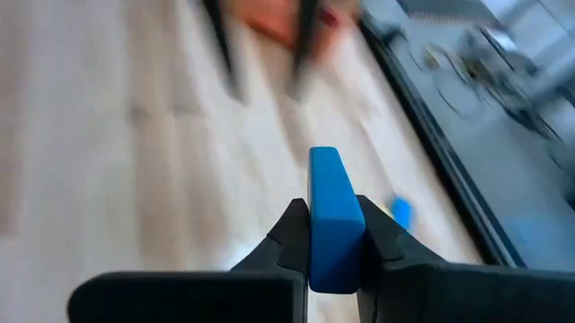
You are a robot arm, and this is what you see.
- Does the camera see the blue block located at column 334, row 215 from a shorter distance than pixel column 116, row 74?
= Yes
